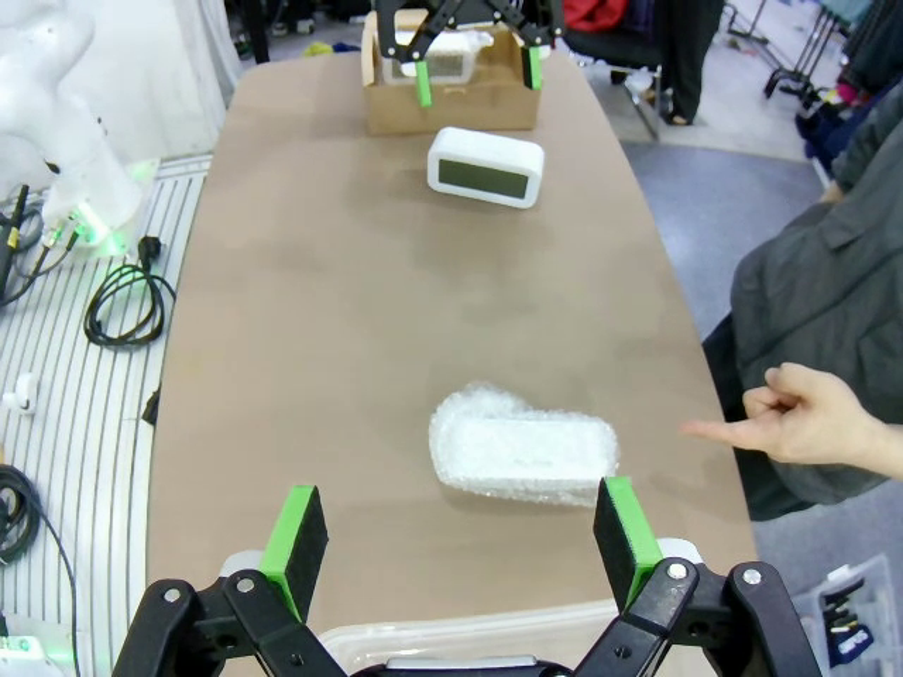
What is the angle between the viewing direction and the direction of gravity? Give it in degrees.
29 degrees
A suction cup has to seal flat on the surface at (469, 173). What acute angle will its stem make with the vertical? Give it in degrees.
89 degrees
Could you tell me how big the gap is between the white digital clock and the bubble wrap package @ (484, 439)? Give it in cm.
26.8cm
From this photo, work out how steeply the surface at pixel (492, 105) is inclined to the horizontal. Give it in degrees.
87 degrees
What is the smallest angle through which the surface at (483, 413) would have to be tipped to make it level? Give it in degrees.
12 degrees
